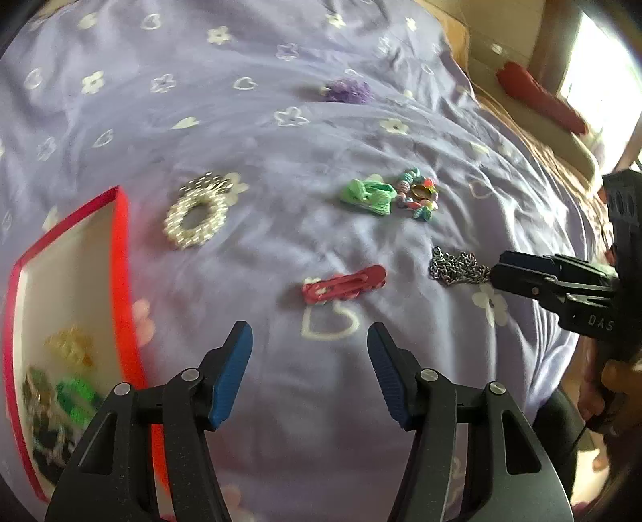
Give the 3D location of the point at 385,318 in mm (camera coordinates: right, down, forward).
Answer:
(50, 36, 157)

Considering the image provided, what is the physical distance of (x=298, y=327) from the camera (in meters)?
0.154

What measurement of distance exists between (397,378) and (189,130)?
12.99 inches

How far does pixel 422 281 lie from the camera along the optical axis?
175mm

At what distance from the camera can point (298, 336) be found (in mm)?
151

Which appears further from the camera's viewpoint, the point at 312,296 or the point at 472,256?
the point at 472,256

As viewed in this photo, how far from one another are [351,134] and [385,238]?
0.159m

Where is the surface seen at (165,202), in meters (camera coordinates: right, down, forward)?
(-0.141, -0.060, 0.208)

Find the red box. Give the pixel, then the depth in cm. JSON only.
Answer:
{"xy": [120, 257], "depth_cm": 15.8}

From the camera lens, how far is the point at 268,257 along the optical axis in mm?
182

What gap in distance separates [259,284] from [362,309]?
73 millimetres

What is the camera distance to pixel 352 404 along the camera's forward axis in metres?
0.124

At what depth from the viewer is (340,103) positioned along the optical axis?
31.2 centimetres

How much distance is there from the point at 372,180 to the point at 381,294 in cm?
12.4

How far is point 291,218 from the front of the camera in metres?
0.202

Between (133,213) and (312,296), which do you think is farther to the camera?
(133,213)

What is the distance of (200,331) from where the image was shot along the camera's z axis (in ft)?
0.492

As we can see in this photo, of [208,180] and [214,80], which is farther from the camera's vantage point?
[214,80]
